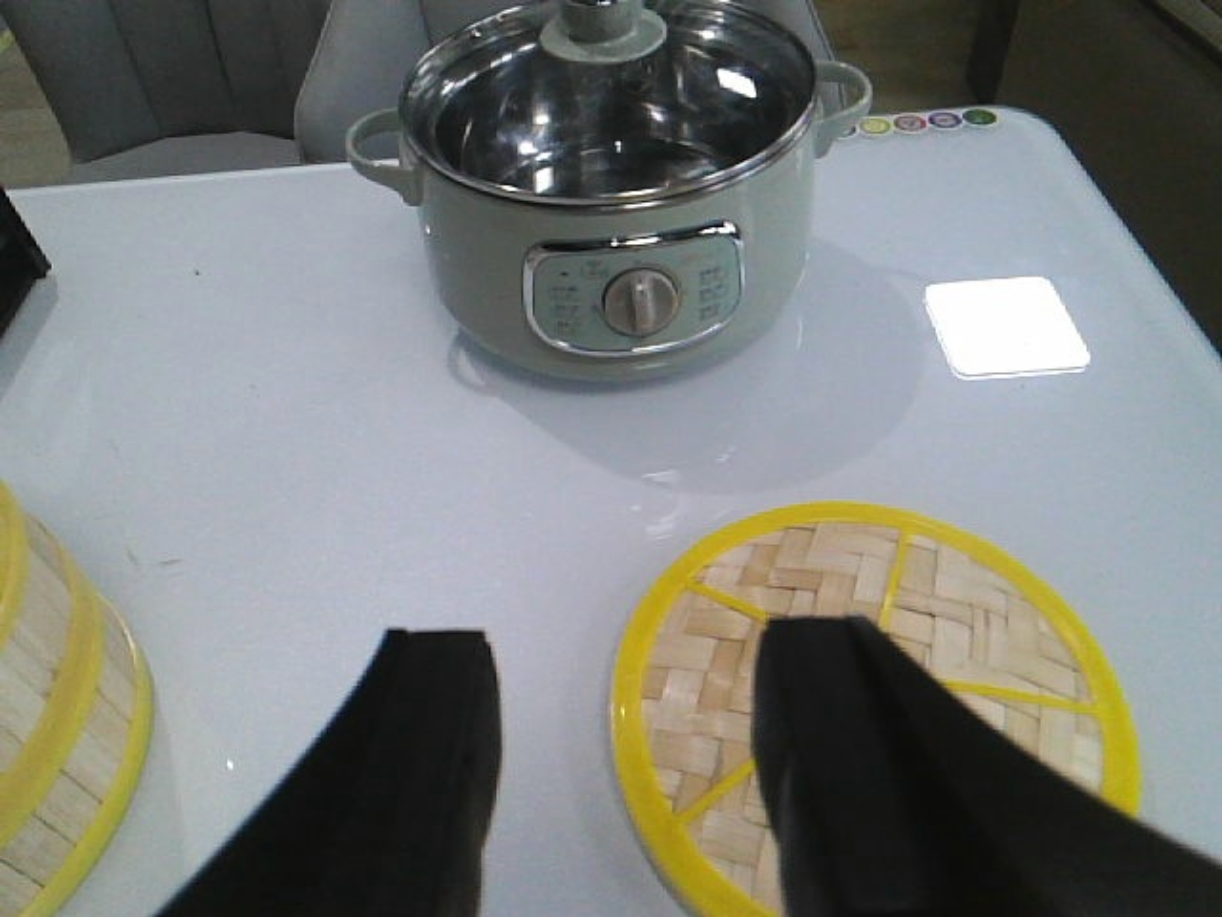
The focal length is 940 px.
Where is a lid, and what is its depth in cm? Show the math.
Position in the image: (621, 65)
Opposite edges: (401, 102), (814, 102)
Span in the image = 814 - 401 = 413 px
Real span ~ 23.3 cm
Depth = focal length * real span / span in the image = 940 * 23.3 / 413 = 53.0 cm
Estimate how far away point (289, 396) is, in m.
0.592
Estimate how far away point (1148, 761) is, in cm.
40.9
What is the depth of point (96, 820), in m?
0.397
